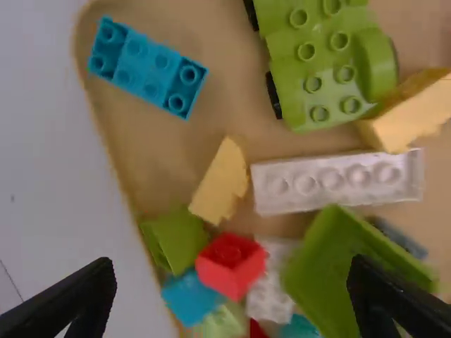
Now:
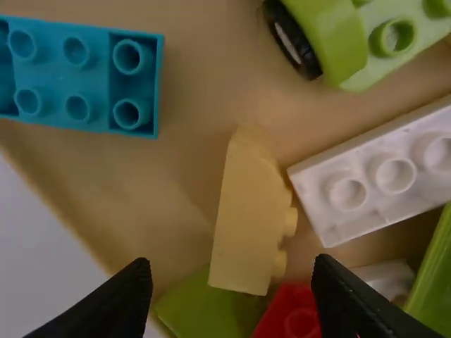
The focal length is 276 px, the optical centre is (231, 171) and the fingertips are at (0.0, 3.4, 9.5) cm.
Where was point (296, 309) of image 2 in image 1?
[229, 246]
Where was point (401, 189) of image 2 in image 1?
[308, 194]
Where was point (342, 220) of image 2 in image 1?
[271, 201]
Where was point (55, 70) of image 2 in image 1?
[145, 66]
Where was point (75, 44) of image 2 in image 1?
[162, 58]
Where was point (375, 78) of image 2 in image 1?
[308, 130]
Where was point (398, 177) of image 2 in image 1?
[309, 187]
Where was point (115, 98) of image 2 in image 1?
[172, 92]
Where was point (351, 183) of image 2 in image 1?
[283, 182]
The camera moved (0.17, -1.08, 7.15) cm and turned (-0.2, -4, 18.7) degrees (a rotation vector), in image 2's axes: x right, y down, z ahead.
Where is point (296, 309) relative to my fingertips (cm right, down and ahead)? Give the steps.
Match in image 1: (229, 246)
Lens distortion: small
With the camera's turn undone = (229, 246) rotated by (0.2, 4, -18.7) degrees = (272, 239)
Disparity in y = 239 - 309 = -70 px
Pixels from centre = 239 - 171 = 68 px
Depth = (focal length * move down - pixels from centre * move ahead) / disparity = (276 * (-1.08) - 68 * 7.15) / (-70) = (-298.08 - 486.2) / (-70) = -784.28 / (-70) = 11.2 cm
Right of the camera = (x - centre x) * depth / focal length = (296 - 231) * 11.2 / 276 = 2.6 cm
Down from the camera = (y - centre y) * depth / focal length = (309 - 171) * 11.2 / 276 = 5.6 cm
Offset = (right, down, depth) - fingertips = (2.6, 5.6, 11.2) - (0.0, 3.4, 9.5) = (2.6, 2.2, 1.7) cm
Between the fingers? no
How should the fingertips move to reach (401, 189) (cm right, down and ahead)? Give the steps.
Match in image 1: (308, 194)
Lens distortion: small
With the camera's turn undone = (308, 194) rotated by (0.2, 4, -18.7) degrees = (332, 164)
Disparity in x = 332 - 401 = -69 px
Pixels from centre = 332 - 231 = 101 px
Depth = (focal length * move right - pixels from centre * move ahead) / disparity = (276 * 0.17 - 101 * 7.15) / (-69) = (46.92 - 722.15) / (-69) = -675.23 / (-69) = 9.8 cm
Right of the camera = (x - centre x) * depth / focal length = (401 - 231) * 9.8 / 276 = 6.0 cm
Down from the camera = (y - centre y) * depth / focal length = (189 - 171) * 9.8 / 276 = 0.6 cm
Offset = (right, down, depth) - fingertips = (6.0, 0.6, 9.8) - (0.0, 3.4, 9.5) = (6.0, -2.8, 0.3) cm
Between the fingers? no
